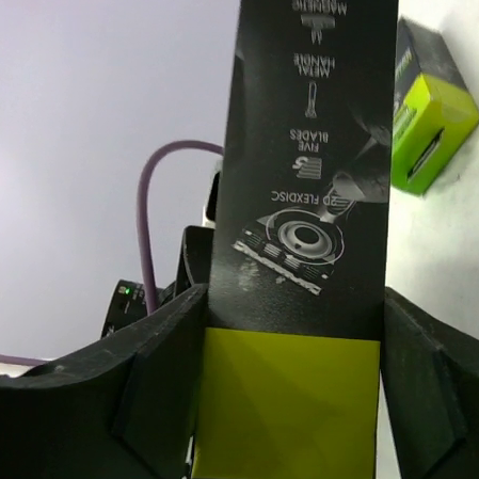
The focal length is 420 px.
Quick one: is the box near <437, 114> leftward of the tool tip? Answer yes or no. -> no
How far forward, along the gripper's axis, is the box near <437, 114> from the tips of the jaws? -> 236 millimetres
